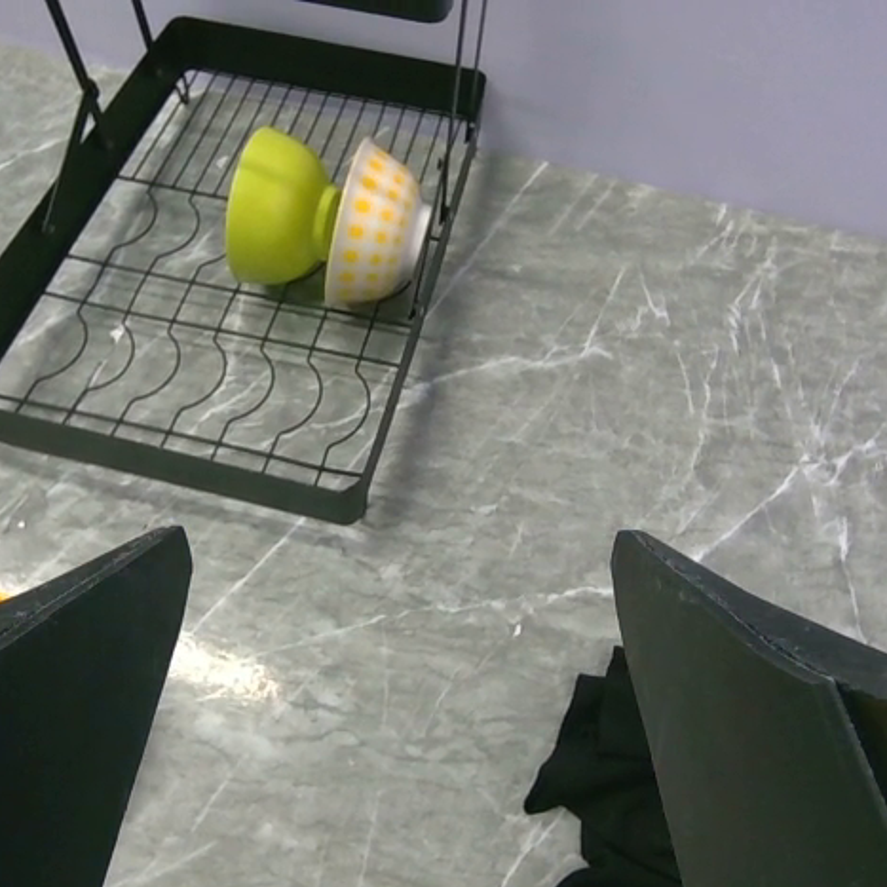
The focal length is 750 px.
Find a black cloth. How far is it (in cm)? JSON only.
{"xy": [595, 773], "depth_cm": 40.2}
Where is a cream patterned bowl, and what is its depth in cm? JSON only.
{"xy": [380, 232], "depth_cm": 48.7}
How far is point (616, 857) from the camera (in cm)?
39.6
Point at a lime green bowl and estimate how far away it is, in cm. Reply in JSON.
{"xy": [283, 200], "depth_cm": 49.8}
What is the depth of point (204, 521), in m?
0.494
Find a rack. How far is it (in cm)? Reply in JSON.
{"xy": [111, 346], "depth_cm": 55.7}
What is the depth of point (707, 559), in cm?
49.5
